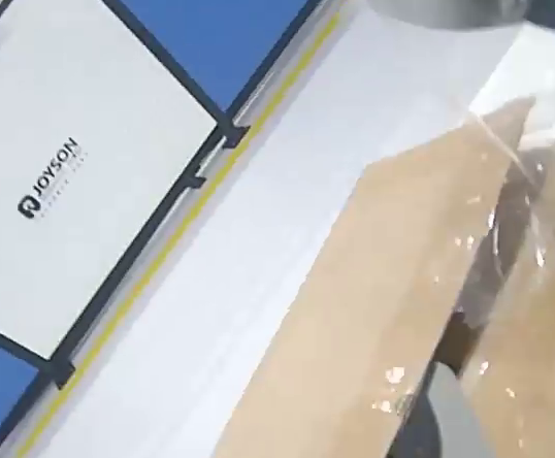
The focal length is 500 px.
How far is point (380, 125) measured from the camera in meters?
1.888

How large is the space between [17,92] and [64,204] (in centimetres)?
49.0

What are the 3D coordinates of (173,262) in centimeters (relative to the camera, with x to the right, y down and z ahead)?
(-45.7, 14.2, 221.4)

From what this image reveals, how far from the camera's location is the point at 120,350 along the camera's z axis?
202.5cm

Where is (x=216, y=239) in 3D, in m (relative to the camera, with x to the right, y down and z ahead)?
(-0.252, 0.043, 2.103)

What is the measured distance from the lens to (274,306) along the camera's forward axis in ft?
5.208

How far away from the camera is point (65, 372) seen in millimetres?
2235

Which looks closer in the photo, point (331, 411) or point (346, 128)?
point (331, 411)

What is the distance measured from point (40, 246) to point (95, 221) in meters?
0.281

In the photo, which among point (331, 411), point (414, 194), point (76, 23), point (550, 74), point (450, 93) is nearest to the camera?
point (331, 411)

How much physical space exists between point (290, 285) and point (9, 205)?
1.294 meters

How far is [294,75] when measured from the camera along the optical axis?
103.24 inches

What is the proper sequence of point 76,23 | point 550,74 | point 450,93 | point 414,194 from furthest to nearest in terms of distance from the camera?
point 76,23, point 450,93, point 550,74, point 414,194

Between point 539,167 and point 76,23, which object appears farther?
point 76,23

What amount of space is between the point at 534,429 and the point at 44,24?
7.641 feet

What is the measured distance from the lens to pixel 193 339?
1749 mm

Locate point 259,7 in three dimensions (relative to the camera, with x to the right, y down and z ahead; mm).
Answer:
(-103, -1030, 2611)

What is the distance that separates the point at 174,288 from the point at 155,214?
0.521m

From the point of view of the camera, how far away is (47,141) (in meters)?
2.104

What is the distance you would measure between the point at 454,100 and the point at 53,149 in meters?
1.540

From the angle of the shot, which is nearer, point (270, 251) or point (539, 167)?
point (539, 167)

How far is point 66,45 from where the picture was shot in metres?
2.117

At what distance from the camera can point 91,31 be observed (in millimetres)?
2167
